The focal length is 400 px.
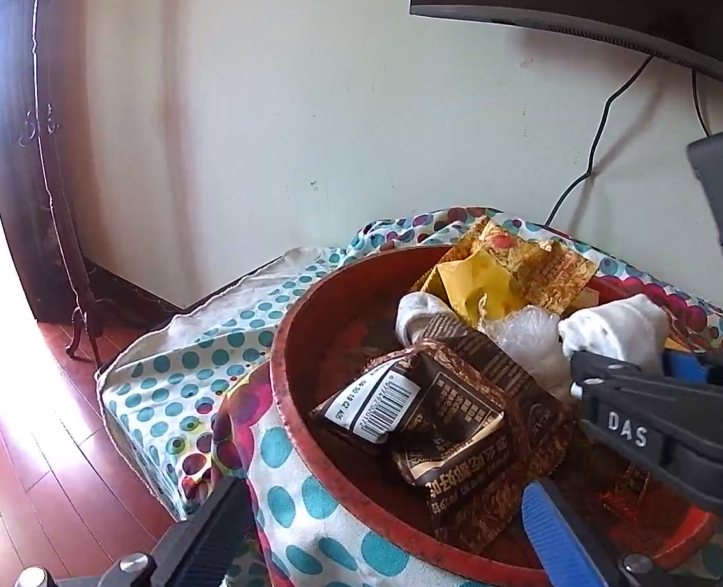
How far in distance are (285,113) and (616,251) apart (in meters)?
0.65

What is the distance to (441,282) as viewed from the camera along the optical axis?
30.3 cm

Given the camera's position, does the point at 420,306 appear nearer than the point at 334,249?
Yes

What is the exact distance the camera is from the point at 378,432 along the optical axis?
18.2 centimetres

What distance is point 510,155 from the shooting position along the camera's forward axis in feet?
1.78

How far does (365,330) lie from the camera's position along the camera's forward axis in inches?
12.55

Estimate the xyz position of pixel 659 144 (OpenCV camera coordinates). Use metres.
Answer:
(0.389, -0.226, 0.401)

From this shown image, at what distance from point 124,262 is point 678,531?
1853 mm

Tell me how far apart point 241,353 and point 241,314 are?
0.10 metres

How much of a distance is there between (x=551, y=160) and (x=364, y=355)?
0.42 meters

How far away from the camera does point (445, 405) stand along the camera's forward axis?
0.600 feet

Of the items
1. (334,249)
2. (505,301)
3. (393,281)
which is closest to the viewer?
(505,301)

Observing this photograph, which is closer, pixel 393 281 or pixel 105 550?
pixel 393 281

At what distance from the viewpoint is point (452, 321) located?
8.81 inches

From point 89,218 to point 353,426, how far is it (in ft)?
6.58

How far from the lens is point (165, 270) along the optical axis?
129.6 cm

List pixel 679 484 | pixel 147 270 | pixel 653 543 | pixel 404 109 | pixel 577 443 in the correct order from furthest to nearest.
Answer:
pixel 147 270 > pixel 404 109 > pixel 577 443 > pixel 653 543 > pixel 679 484

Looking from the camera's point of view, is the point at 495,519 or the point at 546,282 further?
the point at 546,282

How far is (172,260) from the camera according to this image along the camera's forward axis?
4.052 ft

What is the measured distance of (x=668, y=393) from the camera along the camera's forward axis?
9.8 centimetres

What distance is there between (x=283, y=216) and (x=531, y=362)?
73.0 cm

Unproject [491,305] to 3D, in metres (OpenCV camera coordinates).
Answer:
(0.088, 0.007, 0.262)

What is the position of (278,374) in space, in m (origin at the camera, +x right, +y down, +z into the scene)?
(-0.046, 0.044, 0.214)
